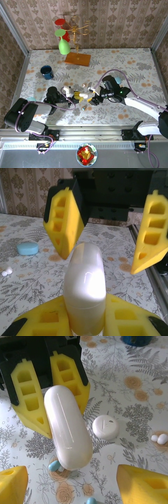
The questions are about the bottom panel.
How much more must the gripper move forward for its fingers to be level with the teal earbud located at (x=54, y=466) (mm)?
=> approx. 105 millimeters
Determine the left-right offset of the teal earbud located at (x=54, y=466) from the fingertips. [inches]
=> left 1.1 inches
